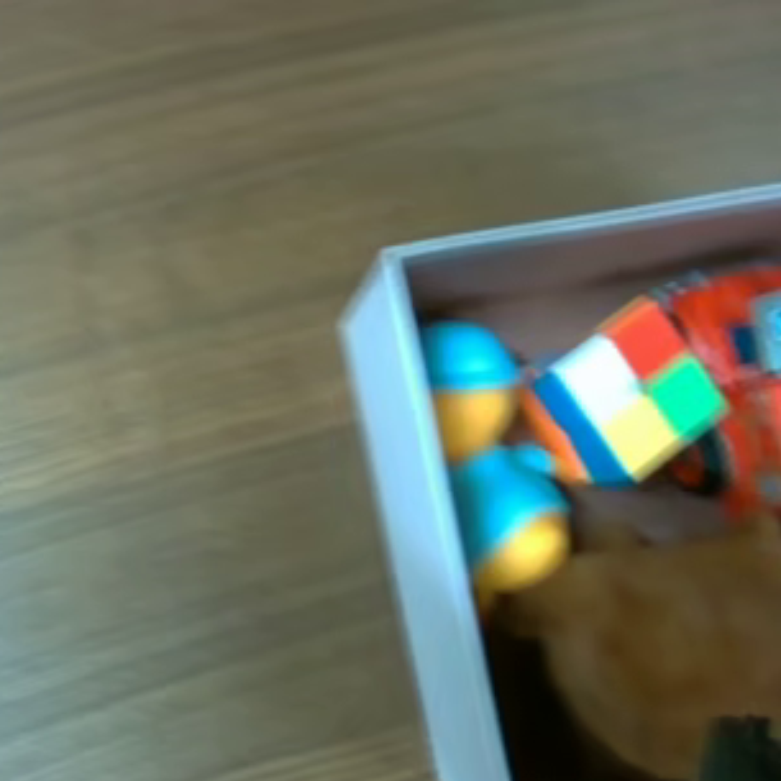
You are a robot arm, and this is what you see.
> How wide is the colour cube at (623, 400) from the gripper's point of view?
Roughly 6.2 cm.
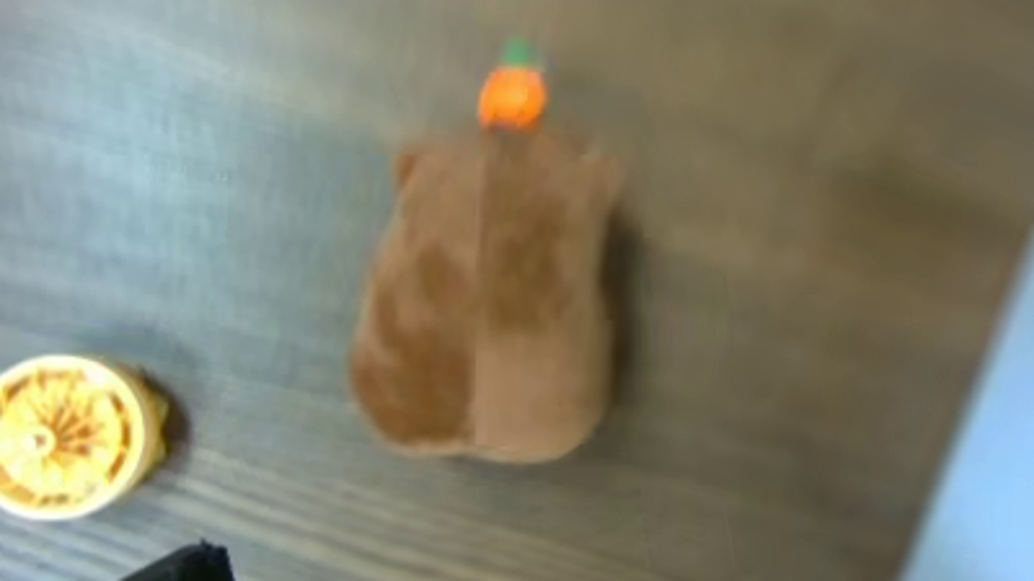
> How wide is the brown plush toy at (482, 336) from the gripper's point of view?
Roughly 6.8 cm.
